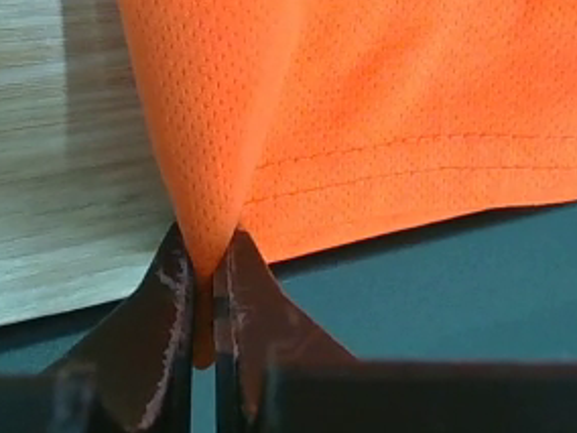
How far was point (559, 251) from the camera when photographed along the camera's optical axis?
0.212 m

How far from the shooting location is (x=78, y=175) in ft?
0.435

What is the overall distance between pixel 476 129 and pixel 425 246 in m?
0.031

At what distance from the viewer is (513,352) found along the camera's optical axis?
0.732 feet

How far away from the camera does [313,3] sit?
133mm

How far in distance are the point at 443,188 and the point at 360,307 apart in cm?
3.3

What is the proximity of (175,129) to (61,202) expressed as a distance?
0.025 metres

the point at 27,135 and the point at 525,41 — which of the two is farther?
the point at 525,41

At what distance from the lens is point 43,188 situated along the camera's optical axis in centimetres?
13.0

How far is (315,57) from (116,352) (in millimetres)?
71

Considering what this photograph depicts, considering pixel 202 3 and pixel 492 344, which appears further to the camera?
pixel 492 344

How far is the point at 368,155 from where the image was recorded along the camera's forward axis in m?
0.159

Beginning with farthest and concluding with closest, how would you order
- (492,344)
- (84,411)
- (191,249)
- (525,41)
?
(492,344) → (525,41) → (191,249) → (84,411)

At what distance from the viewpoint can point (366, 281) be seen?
181 mm

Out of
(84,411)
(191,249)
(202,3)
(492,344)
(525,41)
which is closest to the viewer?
(84,411)

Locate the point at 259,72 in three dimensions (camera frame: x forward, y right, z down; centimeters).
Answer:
(12.7, -0.5, -2.3)

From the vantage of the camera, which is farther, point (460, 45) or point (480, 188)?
point (480, 188)

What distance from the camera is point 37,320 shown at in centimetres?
14.4

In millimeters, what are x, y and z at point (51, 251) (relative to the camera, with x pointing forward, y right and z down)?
(138, -41, 6)

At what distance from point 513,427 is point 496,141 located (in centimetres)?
14.6

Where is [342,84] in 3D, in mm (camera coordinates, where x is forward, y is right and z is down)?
(146, 10, -24)

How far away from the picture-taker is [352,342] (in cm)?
18.8

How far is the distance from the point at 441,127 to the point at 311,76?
0.037m
